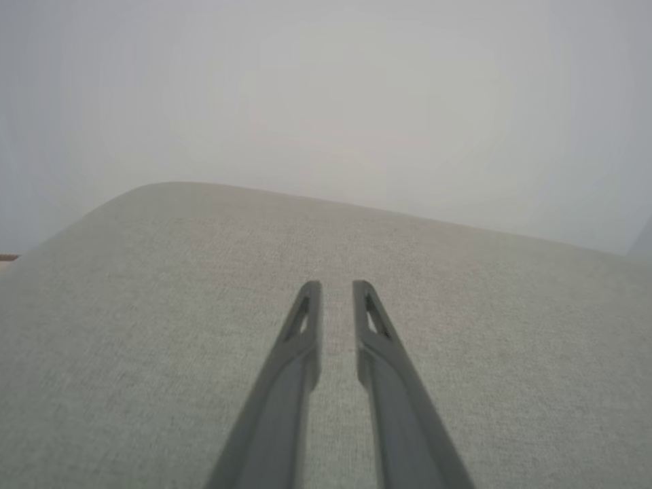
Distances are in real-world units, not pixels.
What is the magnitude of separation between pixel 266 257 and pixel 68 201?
0.706 m

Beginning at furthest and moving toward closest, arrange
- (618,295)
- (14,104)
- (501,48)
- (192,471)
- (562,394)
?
(14,104) → (501,48) → (618,295) → (562,394) → (192,471)

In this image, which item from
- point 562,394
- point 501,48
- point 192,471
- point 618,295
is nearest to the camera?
point 192,471

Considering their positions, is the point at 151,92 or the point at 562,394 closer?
the point at 562,394

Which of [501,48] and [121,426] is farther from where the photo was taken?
[501,48]

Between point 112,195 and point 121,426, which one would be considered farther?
point 112,195

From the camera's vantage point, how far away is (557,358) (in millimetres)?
257

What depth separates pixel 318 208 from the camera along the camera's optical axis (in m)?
0.463

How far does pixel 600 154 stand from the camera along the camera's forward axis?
24.27 inches

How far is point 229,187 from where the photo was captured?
51.8cm

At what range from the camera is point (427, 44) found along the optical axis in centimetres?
56.1

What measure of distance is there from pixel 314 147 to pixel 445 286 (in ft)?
1.443

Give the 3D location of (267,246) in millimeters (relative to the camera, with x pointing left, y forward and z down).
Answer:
(61, 353, 3)

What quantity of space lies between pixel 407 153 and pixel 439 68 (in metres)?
0.155

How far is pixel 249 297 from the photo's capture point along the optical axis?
28.3 cm

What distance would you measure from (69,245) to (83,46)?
486 millimetres

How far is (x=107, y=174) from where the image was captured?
743mm

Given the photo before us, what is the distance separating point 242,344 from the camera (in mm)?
241

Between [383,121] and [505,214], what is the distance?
0.331 meters

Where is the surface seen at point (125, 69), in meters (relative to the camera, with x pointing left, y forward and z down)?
(0.370, 0.632, -0.324)

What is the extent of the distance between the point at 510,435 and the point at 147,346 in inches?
10.01

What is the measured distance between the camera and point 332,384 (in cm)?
22.1

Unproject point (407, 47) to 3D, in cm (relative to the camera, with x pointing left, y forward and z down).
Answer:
(-14.0, 56.6, -33.5)
